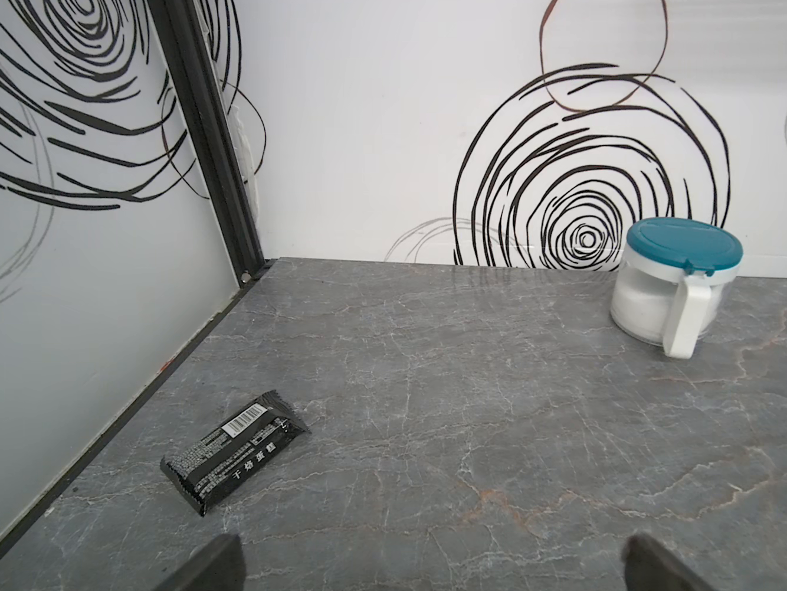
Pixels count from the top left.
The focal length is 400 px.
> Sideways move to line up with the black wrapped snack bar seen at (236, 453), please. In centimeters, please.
12.3cm to the left.
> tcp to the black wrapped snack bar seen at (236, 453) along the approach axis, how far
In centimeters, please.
13.0cm.
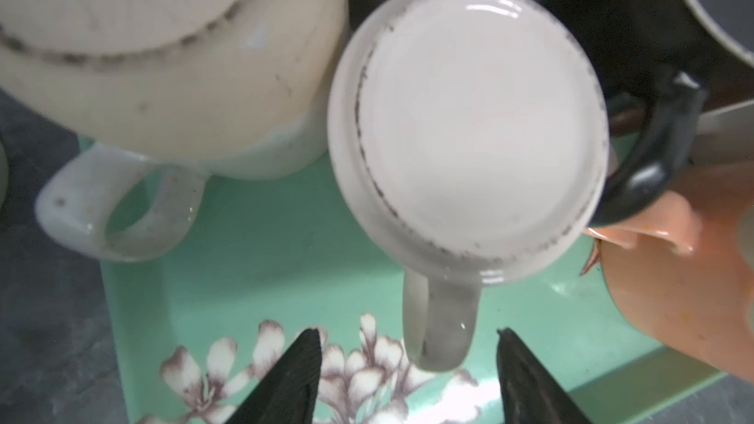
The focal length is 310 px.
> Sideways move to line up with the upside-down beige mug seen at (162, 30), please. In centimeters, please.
4.5cm to the left.
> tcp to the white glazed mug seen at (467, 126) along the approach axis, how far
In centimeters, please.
1.3cm.
